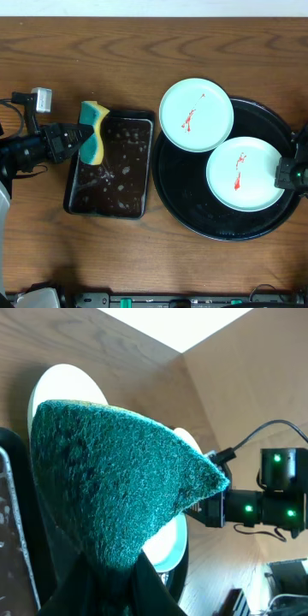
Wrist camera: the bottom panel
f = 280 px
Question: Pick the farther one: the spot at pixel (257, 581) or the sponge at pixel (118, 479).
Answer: The spot at pixel (257, 581) sits farther back.

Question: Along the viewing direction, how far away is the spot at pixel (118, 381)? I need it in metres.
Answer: About 0.596 metres from the camera.

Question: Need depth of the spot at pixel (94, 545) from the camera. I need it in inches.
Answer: Roughly 3.1 inches from the viewpoint.

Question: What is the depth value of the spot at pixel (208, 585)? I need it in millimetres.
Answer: 609 millimetres or so.

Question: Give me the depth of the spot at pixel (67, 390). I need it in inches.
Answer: Its depth is about 16.1 inches.

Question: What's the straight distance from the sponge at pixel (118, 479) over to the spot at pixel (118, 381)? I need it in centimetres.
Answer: Approximately 54.9 centimetres.

